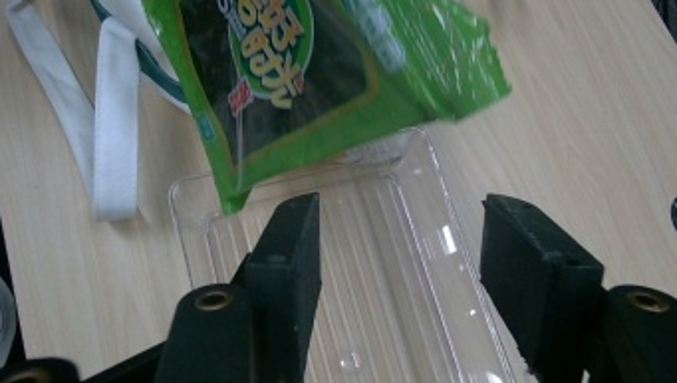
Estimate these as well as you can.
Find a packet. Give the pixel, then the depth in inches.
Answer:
(310, 64), 5.8 inches
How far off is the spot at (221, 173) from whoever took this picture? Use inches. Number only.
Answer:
7.9
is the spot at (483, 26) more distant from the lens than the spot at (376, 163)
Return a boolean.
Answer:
False
